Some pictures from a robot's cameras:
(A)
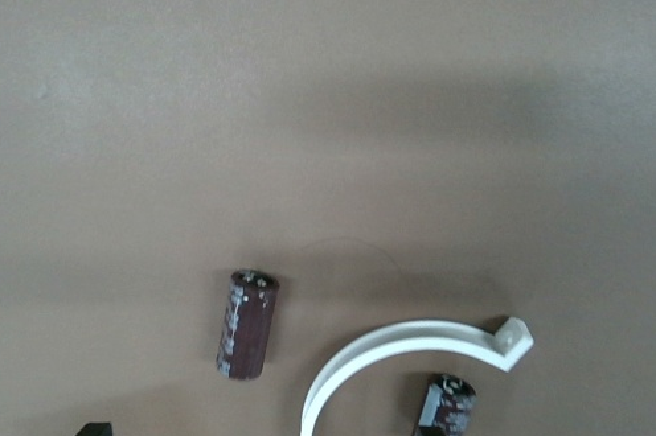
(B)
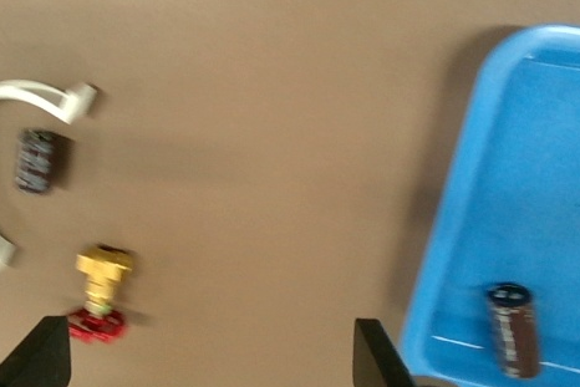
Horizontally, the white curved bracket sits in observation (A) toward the right.
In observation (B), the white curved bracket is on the left.
